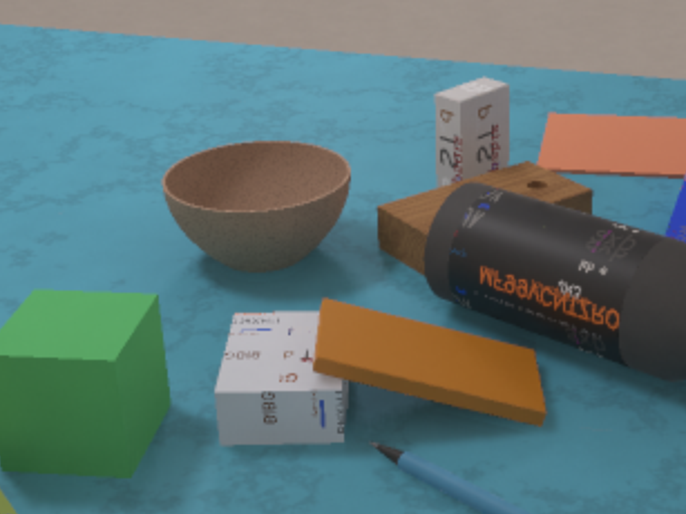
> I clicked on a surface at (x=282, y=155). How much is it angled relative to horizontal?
80°
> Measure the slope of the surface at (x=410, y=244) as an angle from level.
90°
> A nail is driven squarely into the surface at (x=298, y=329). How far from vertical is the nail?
0°
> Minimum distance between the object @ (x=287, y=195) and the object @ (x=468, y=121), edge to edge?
6 centimetres
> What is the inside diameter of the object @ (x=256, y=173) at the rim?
10 centimetres
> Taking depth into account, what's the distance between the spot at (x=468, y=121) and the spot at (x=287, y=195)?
11 centimetres
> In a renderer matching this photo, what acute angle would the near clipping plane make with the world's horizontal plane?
64°
